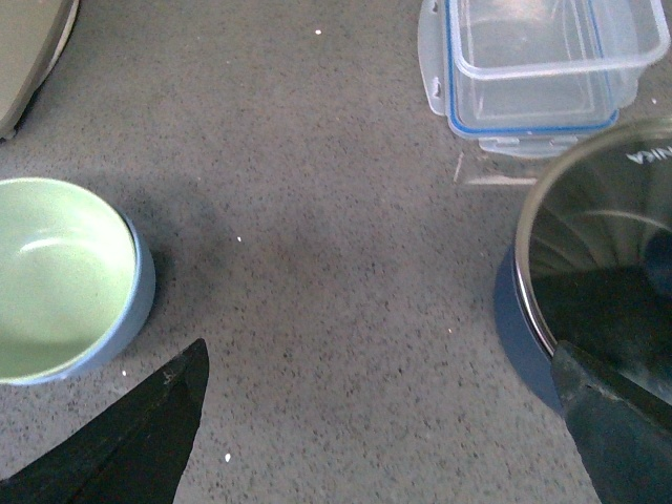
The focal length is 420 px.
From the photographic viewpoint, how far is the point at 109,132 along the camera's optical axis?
1.337 ft

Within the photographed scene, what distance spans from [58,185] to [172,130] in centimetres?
13.5

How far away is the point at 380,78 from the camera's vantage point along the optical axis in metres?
0.380

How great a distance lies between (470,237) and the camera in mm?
311

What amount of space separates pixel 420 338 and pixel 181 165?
25.9cm

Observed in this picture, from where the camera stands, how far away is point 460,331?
28.8 centimetres

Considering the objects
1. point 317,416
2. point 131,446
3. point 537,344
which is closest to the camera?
point 131,446

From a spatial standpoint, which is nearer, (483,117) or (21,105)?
(483,117)

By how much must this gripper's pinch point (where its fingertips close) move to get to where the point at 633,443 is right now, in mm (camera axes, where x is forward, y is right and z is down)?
(-25, 46, 12)

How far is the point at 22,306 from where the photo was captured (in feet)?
1.004

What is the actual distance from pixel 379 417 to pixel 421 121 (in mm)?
241

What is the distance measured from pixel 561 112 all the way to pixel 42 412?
1.514ft

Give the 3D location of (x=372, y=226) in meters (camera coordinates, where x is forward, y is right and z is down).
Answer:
(0.327, 0.028, -0.024)

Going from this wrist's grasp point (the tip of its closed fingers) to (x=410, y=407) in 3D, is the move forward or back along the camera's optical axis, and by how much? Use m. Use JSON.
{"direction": "forward", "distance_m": 0.175}

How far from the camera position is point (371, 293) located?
1.010ft

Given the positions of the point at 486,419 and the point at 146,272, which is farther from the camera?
the point at 146,272

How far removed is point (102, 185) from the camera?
0.384 m

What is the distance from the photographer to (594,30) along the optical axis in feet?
1.097

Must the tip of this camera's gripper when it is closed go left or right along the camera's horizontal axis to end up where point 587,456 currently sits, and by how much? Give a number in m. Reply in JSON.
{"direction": "right", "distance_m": 0.046}

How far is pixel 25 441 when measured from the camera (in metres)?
0.307

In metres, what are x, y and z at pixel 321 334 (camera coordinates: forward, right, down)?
(0.302, -0.011, 0.056)

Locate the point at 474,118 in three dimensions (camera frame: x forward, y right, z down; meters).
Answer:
(0.333, 0.110, -0.111)

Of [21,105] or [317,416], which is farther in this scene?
[21,105]

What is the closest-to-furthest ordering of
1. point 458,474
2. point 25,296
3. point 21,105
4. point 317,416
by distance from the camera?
point 458,474 → point 317,416 → point 25,296 → point 21,105

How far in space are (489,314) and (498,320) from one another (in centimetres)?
1.6

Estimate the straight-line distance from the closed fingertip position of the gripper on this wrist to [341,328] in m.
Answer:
0.203
